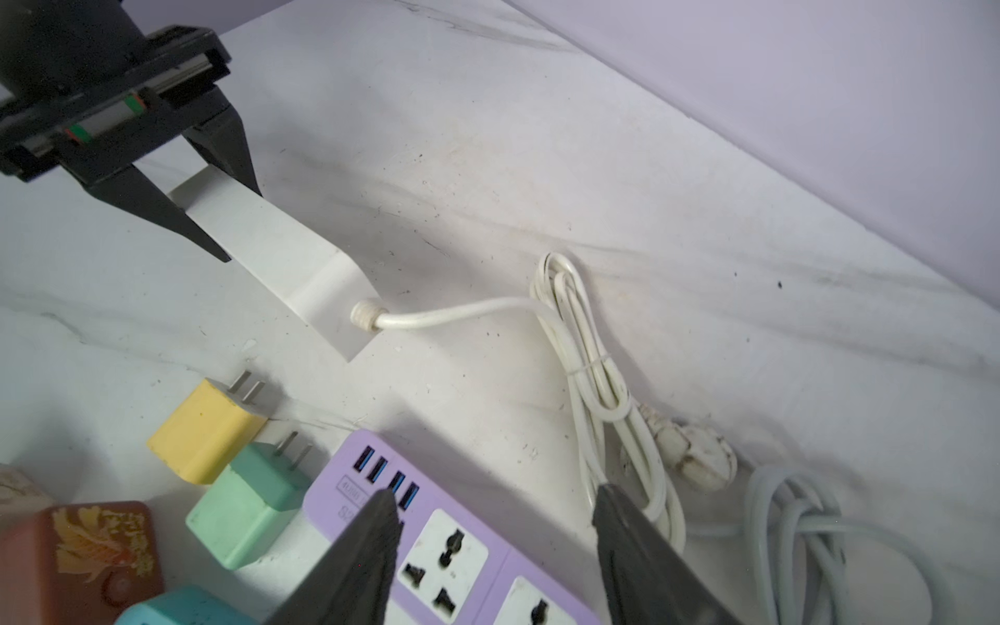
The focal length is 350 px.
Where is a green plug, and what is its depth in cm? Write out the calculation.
Location: (251, 502)
Edges: (223, 470), (289, 522)
Size in pixels = √((289 − 223)² + (522 − 470)²) = 84 px
True size ≈ 4.5 cm
Distance from the camera = focal length × true size / size in pixels = 350 × 4.5 / 84 = 18.8 cm
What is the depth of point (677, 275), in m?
0.274
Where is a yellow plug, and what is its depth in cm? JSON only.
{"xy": [210, 428], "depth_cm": 20.5}
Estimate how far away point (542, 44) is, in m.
0.397
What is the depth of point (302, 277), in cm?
15.1
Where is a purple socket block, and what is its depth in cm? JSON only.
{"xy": [341, 489], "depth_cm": 18.9}
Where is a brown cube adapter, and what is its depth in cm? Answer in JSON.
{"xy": [78, 556], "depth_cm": 16.7}
